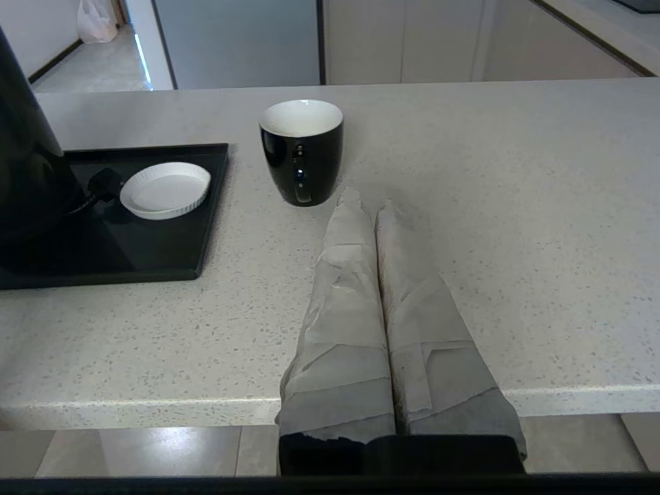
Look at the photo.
A string stretched from the cup located at column 303, row 152 to the spot at column 25, row 412 would measure 31.6 centimeters.
Going straight from the spot at column 478, row 34 to the spot at column 425, row 25 covers 24.1 centimeters.
Of the spot at column 425, row 25 and the cup located at column 303, row 152, the lower depth value goes to the cup located at column 303, row 152.
The straight-line distance between the spot at column 59, row 305 and the spot at column 509, row 192 is 48.1 centimeters.
Of the spot at column 25, row 412 and the spot at column 59, row 305, the one farther from the camera is the spot at column 59, row 305.
Of the spot at column 509, row 192 and the spot at column 97, row 119, the more remote from the camera is the spot at column 97, row 119.
